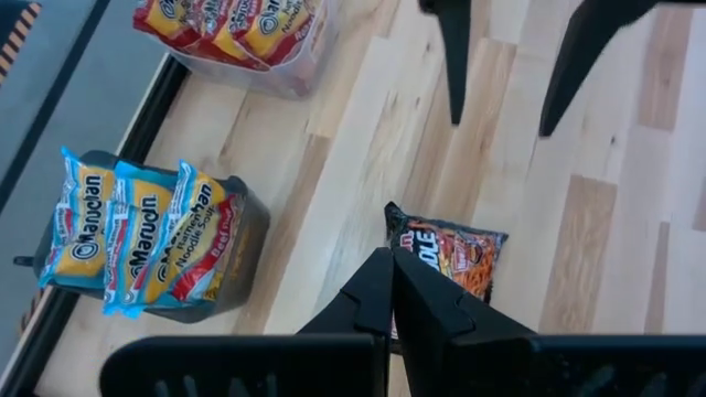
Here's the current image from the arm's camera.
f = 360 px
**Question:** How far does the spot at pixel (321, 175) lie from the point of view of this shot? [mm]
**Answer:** 417 mm

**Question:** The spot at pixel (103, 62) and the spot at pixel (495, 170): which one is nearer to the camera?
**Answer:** the spot at pixel (495, 170)

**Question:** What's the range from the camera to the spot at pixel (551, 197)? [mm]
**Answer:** 378 mm

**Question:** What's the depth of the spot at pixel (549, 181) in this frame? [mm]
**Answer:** 382 mm

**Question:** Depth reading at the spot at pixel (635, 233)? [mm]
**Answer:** 358 mm

